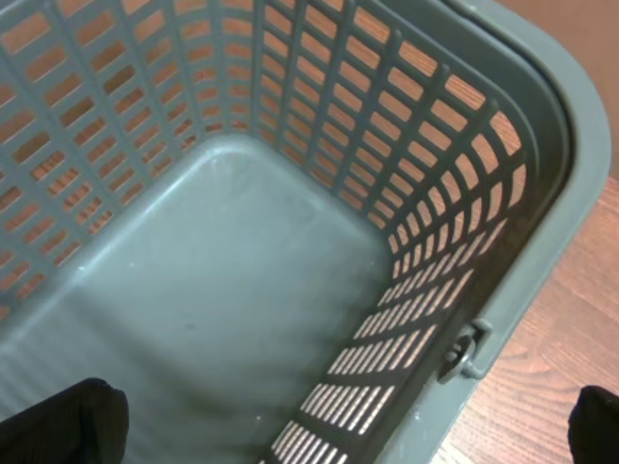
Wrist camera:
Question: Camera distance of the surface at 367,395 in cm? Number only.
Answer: 25.1

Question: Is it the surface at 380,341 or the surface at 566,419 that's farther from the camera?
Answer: surface at 566,419

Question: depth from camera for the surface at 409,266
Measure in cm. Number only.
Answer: 40.5

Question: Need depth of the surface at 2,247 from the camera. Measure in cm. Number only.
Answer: 34.3

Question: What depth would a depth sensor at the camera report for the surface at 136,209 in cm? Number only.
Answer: 44.4

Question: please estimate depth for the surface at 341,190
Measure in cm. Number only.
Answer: 45.1

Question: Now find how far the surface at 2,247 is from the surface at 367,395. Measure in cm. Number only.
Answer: 27.3

